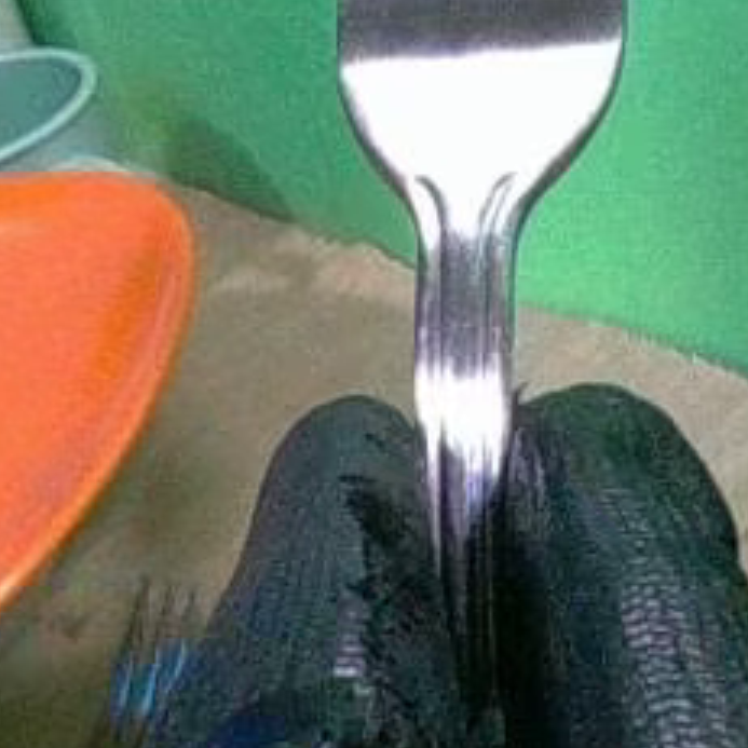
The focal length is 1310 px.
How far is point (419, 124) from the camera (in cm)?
11.3
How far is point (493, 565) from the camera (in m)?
0.094
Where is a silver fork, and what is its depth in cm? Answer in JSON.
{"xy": [480, 1], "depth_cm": 11.4}
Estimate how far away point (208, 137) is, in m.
0.438
